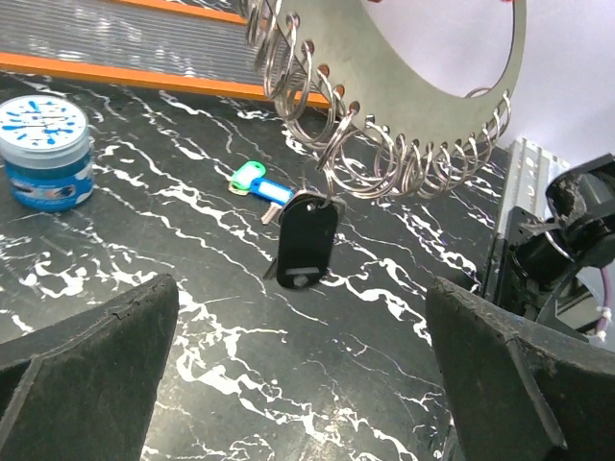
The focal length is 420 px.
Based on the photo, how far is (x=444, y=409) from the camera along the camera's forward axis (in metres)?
0.35

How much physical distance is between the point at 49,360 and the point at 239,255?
0.995ft

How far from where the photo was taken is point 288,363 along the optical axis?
332 mm

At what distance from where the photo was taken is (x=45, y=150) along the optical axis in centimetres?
29.7

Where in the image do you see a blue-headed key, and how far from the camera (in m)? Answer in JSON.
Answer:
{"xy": [254, 182], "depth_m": 0.431}

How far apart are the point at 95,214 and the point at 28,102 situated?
9.9 centimetres

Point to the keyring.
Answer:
(388, 72)

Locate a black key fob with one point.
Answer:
[307, 240]

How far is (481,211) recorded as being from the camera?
540 millimetres

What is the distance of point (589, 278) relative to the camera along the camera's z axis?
0.53 metres

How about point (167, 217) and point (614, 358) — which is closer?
point (614, 358)

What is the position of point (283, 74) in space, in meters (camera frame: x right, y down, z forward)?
(-0.006, -0.042, 0.113)

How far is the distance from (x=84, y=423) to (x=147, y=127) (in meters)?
0.40

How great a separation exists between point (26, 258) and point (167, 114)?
218mm

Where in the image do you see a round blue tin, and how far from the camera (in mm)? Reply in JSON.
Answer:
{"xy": [42, 149], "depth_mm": 296}

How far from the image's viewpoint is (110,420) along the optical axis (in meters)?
0.10

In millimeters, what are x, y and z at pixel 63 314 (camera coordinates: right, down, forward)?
(-178, 61, 300)

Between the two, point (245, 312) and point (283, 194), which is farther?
point (283, 194)

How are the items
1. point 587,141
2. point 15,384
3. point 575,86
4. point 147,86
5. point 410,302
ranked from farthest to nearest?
point 587,141 → point 575,86 → point 147,86 → point 410,302 → point 15,384

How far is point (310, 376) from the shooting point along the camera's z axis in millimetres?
331

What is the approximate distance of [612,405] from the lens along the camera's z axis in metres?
0.06
